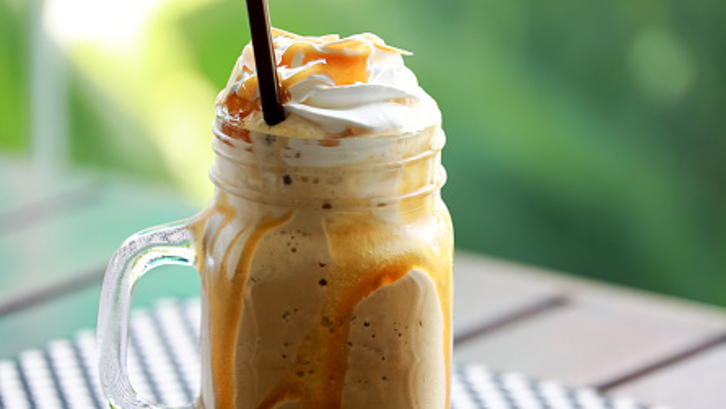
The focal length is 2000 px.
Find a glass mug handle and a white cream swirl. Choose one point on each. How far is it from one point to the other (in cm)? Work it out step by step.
Glass mug handle: pixel (118, 329), depth ≈ 63.7 cm
White cream swirl: pixel (339, 87), depth ≈ 59.2 cm
Offset across the image ≈ 10.3 cm
Depth offset = 63.7 - 59.2 = 4.5 cm
Total distance = √(offset across the image² + depth offset²) = √(10.3² + 4.5²) = 11.2 cm
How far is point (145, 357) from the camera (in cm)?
77.6
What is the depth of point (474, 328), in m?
0.834
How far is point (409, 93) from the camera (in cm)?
60.3
